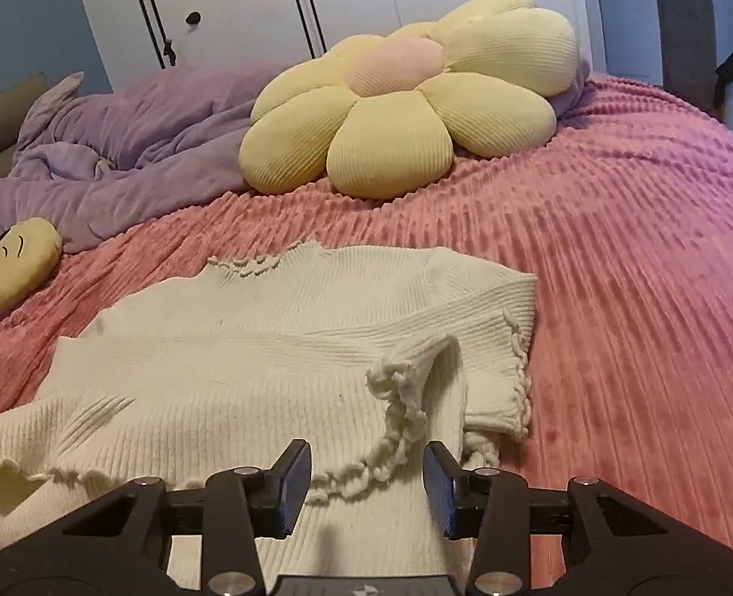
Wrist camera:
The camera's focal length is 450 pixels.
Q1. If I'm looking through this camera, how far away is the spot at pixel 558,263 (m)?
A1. 0.308 m

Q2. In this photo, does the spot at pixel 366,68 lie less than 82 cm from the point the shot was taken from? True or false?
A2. true

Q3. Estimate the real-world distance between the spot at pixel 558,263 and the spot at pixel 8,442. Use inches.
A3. 14.3 in

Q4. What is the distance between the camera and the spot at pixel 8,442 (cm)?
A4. 16.7 cm

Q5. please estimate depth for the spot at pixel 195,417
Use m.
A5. 0.202 m

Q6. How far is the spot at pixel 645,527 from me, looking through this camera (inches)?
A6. 2.5 in

